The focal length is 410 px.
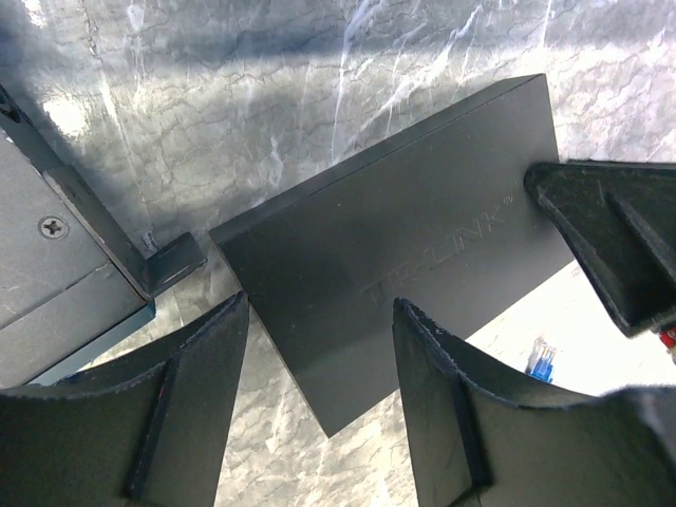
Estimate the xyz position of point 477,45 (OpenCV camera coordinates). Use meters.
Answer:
(0.066, -0.099, 0.193)

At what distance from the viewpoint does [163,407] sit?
7.9 centimetres

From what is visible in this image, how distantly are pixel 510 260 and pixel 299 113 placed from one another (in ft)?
0.39

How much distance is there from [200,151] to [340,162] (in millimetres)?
58

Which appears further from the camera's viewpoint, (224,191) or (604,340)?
(604,340)

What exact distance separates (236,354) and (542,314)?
205 mm

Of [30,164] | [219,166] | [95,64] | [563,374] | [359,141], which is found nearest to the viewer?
[30,164]

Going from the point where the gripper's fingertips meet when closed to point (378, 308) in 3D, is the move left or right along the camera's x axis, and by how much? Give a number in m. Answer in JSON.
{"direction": "right", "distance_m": 0.023}

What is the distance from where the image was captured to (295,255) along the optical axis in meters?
0.15

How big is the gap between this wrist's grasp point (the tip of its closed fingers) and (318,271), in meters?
0.01

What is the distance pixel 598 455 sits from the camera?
1.53 inches

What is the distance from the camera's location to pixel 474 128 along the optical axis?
17.2cm

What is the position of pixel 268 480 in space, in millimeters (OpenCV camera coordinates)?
(-33, 110, 201)

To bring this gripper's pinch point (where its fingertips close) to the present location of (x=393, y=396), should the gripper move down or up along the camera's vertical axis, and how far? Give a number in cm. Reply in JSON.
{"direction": "down", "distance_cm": 5.8}

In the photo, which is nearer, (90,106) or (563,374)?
(90,106)

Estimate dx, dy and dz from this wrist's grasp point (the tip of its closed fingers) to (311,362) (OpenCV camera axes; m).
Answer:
(-0.004, 0.025, 0.015)

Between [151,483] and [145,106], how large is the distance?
0.12m

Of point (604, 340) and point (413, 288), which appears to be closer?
point (413, 288)

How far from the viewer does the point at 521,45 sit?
0.668 ft

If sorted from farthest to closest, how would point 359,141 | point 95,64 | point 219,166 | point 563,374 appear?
1. point 563,374
2. point 359,141
3. point 219,166
4. point 95,64

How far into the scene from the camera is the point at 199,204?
15.7cm

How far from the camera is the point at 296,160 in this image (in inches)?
6.66

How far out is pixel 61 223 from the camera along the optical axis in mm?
103

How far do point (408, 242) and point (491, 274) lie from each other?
5.2 cm

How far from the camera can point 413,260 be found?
174 mm

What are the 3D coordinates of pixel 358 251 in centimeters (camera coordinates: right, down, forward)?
(0.9, -0.2, 16.2)

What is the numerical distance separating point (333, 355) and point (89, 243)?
0.10 meters
